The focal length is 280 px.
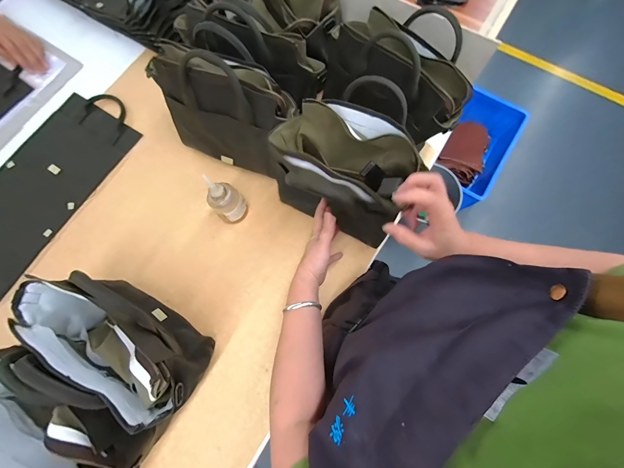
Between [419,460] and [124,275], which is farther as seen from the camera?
[124,275]

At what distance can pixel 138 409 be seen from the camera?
388mm

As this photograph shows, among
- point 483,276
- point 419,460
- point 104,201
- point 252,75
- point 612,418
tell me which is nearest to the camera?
point 612,418

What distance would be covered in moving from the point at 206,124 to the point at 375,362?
511mm

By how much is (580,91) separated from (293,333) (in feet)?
7.03

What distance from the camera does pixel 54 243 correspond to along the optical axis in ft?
1.93

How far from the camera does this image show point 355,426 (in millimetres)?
222

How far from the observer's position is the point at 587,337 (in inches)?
6.77

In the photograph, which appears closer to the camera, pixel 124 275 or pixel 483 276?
pixel 483 276

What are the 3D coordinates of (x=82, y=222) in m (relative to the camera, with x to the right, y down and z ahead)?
(-0.503, -0.025, 0.605)

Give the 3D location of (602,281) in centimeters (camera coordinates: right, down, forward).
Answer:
(19.0, 3.1, 18.1)

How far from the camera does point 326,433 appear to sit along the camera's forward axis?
24.5 centimetres

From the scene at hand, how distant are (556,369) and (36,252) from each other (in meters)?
0.86

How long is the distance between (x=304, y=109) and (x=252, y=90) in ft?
0.31

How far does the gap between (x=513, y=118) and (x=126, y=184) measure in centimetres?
159.6

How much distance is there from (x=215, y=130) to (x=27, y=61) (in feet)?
1.90

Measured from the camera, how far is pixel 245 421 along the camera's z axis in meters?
0.52

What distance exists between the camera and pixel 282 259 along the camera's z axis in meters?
0.59

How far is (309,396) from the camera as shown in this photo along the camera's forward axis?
12.61 inches

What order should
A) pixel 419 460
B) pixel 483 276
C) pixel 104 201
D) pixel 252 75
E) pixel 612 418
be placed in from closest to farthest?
pixel 612 418 < pixel 419 460 < pixel 483 276 < pixel 252 75 < pixel 104 201

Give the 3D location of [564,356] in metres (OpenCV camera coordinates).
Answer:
(0.156, 0.076, 0.171)

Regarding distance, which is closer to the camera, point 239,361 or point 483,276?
point 483,276

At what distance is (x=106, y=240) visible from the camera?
1.913ft
